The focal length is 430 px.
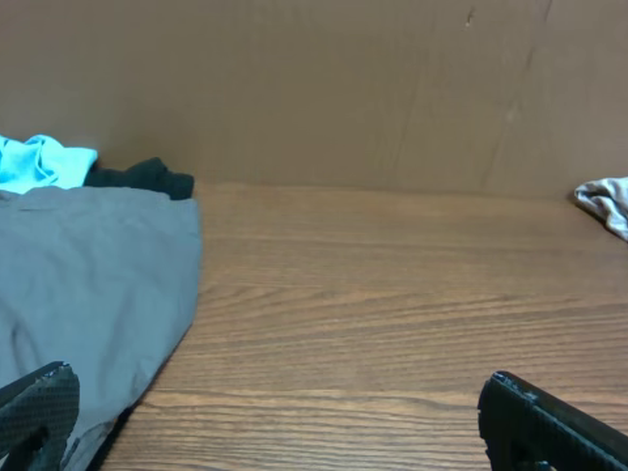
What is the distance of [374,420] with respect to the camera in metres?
0.289

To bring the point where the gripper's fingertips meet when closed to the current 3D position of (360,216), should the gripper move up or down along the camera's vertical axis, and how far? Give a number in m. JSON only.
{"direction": "up", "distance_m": 0.059}

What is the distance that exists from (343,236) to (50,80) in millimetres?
402

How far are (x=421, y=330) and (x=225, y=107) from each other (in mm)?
363

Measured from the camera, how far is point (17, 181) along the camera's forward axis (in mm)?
463

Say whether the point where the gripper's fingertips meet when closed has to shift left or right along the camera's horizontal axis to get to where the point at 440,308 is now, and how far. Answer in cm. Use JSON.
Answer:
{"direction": "right", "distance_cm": 12.6}

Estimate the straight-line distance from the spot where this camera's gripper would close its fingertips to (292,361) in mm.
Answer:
238

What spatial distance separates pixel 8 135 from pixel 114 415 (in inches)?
18.34

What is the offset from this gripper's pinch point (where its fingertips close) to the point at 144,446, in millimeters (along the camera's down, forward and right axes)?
(93, 152, -94)

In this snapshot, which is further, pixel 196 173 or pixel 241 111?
pixel 196 173

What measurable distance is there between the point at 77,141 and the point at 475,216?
1.790ft

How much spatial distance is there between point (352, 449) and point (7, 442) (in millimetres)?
236

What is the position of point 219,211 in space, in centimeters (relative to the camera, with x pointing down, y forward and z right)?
(-3.0, 51.9, -11.8)

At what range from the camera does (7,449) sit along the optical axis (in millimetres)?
68

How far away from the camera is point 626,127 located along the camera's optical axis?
2.117 feet

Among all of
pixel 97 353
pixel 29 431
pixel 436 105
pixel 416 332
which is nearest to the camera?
pixel 29 431

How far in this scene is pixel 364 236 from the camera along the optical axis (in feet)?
1.678

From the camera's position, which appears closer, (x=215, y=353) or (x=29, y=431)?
(x=29, y=431)

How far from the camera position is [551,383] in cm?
34.4

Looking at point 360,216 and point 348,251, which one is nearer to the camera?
point 348,251

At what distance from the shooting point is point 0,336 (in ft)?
0.800

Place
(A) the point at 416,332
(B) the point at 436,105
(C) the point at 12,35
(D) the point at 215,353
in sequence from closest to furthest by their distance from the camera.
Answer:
(D) the point at 215,353, (A) the point at 416,332, (C) the point at 12,35, (B) the point at 436,105

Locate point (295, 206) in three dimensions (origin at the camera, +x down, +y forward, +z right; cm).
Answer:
(-3.9, 56.0, -2.6)

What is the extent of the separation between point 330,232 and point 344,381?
22.5 centimetres

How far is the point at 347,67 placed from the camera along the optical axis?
537mm

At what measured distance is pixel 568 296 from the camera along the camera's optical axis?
45.6 centimetres

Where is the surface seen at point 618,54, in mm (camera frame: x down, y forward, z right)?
(-237, 582, 396)
